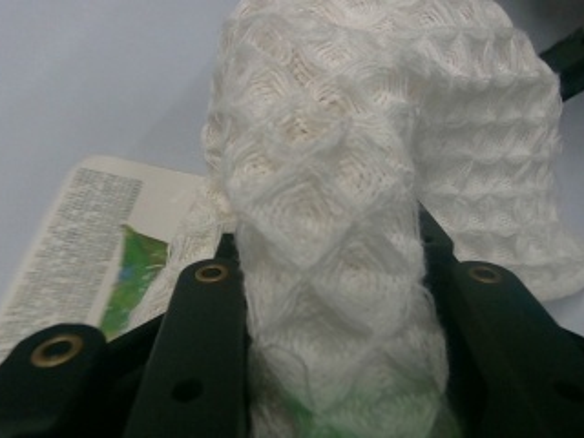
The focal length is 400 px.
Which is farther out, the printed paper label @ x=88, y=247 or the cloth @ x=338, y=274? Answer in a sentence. The farther one is the printed paper label.
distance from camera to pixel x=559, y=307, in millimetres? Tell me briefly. 124 mm or so.
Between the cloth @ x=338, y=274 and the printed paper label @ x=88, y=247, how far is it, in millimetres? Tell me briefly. About 106 mm.
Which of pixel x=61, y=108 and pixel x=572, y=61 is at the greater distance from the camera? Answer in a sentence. That would be pixel x=61, y=108.
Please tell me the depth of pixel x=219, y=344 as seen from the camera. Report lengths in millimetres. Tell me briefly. Maybe 61 mm.
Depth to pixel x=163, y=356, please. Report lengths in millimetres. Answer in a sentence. Its depth is about 58 mm.
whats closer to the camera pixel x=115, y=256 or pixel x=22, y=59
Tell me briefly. Closer: pixel x=115, y=256
